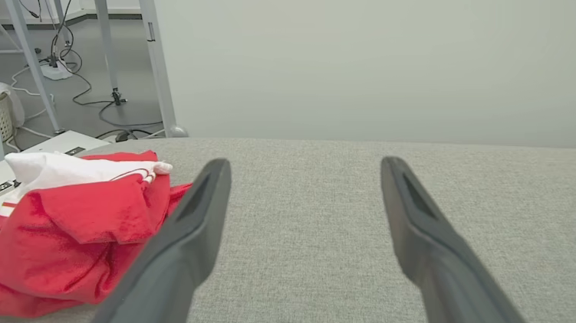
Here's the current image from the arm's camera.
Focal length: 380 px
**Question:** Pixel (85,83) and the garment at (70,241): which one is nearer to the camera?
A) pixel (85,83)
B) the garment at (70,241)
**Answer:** B) the garment at (70,241)

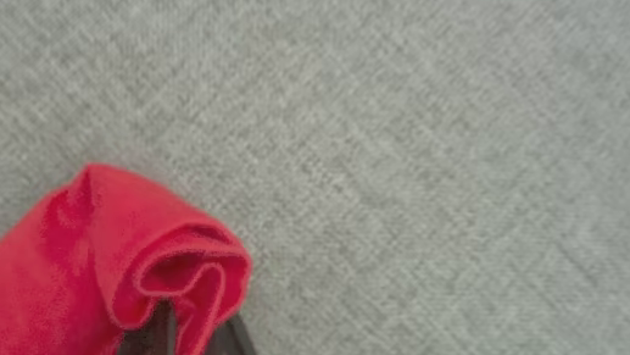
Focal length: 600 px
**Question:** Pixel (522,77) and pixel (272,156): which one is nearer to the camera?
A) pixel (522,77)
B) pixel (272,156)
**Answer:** B) pixel (272,156)

